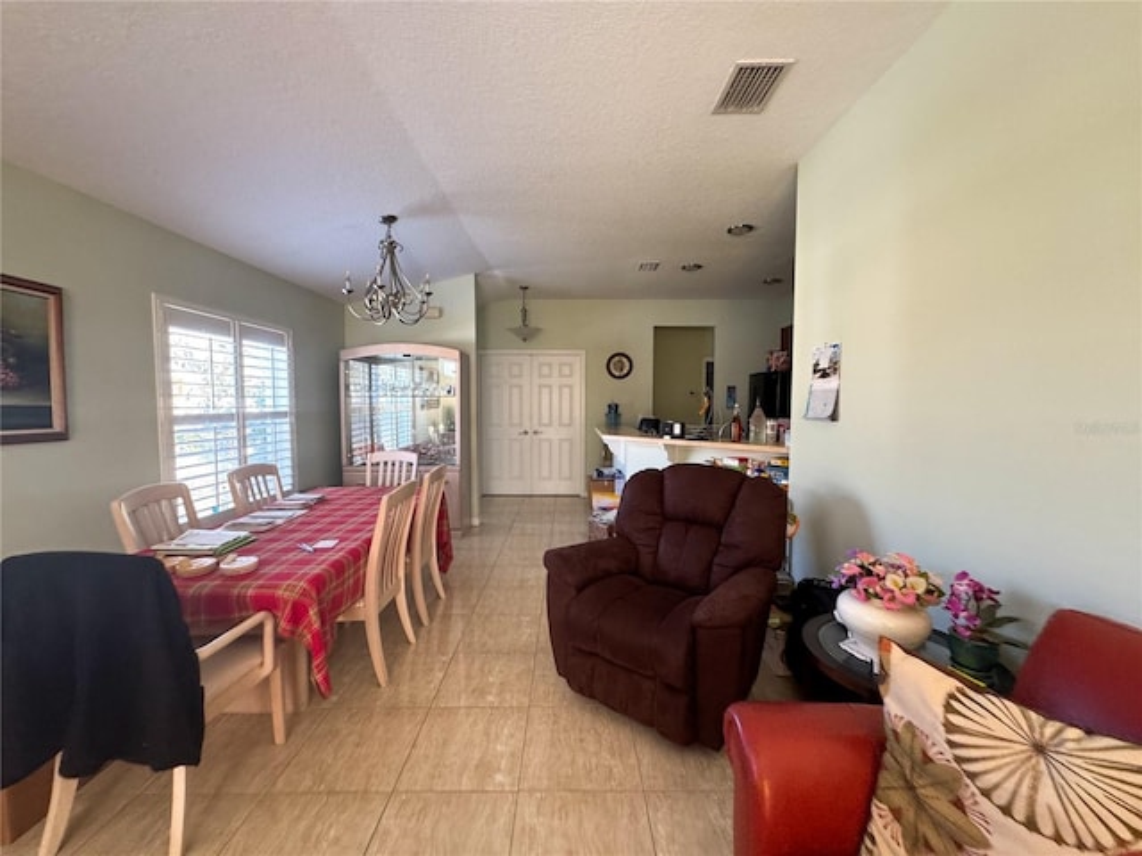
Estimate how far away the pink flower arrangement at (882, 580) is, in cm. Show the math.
Endpoints: (840, 564), (944, 597)
True size ≈ 32.2 cm
Size in the image = √((944 - 840)² + (597 - 564)²) = 109 px
Focal length ≈ 470 px
Depth = focal length · true size / size in the image = 470 · 32.2 / 109 = 138.8 cm
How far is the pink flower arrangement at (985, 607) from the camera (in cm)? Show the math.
Endpoints: (948, 620), (1021, 620)
True size ≈ 19.9 cm
Size in the image = 1021 - 948 = 73 px
Depth = focal length · true size / size in the image = 470 · 19.9 / 73 = 128.1 cm
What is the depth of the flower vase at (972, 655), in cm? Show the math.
Endpoints: (948, 648), (999, 659)
True size ≈ 14.3 cm
Size in the image = √((999 - 948)² + (659 - 648)²) = 52 px
Depth = focal length · true size / size in the image = 470 · 14.3 / 52 = 129.2 cm
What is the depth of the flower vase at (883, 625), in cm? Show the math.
Endpoints: (836, 620), (931, 620)
True size ≈ 28.3 cm
Size in the image = 931 - 836 = 95 px
Depth = focal length · true size / size in the image = 470 · 28.3 / 95 = 140.0 cm
